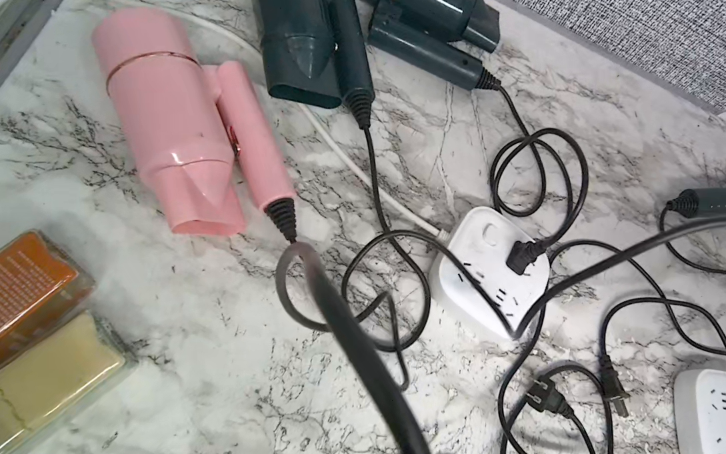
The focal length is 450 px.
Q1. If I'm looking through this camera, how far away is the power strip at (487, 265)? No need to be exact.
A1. The image puts the power strip at (487, 265) at a depth of 38 centimeters.

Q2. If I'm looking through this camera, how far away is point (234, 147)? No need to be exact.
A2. The image puts point (234, 147) at a depth of 38 centimeters.

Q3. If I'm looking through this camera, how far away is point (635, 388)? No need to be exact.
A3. The image puts point (635, 388) at a depth of 41 centimeters.

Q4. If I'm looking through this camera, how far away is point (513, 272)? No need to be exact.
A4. The image puts point (513, 272) at a depth of 39 centimeters.

